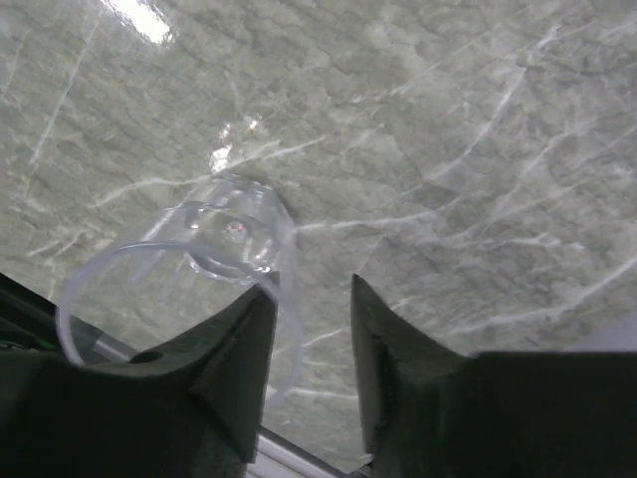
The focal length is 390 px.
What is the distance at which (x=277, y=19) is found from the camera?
16.5 centimetres

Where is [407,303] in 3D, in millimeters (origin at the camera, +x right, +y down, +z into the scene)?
(50, 40, 238)

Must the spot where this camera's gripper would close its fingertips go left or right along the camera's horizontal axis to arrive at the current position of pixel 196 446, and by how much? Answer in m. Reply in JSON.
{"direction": "left", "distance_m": 0.017}

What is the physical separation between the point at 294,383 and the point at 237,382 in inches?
7.54

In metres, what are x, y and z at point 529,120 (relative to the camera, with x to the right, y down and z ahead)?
(0.096, -0.055, 0.184)

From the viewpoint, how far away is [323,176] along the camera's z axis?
0.654ft

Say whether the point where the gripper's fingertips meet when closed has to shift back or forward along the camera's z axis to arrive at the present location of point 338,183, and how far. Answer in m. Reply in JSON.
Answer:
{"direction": "forward", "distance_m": 0.052}

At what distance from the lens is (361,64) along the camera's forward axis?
0.17 meters

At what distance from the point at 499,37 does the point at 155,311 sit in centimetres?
23.6

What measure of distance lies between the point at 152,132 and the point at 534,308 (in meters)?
0.24

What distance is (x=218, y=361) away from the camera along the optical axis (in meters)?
0.08

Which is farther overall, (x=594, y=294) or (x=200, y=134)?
(x=594, y=294)

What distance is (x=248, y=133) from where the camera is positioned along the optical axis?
18.9 cm

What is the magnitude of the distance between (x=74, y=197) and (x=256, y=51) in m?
0.13

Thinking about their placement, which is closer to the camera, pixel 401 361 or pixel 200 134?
pixel 401 361

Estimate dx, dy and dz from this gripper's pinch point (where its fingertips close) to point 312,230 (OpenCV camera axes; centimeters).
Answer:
(-0.2, -2.2, 6.5)

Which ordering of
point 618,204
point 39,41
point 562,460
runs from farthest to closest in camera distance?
point 618,204
point 39,41
point 562,460

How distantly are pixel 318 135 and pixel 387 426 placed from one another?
150 millimetres

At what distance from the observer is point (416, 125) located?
0.19 metres

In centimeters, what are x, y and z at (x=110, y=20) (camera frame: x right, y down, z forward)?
(-9.2, -9.3, 16.7)

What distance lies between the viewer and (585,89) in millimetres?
177

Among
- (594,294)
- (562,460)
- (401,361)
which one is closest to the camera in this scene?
(562,460)

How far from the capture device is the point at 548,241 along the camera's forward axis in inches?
8.47

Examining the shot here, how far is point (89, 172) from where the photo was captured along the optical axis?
201 mm

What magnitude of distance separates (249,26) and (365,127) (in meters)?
0.07

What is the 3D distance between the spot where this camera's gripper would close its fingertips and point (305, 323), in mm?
104
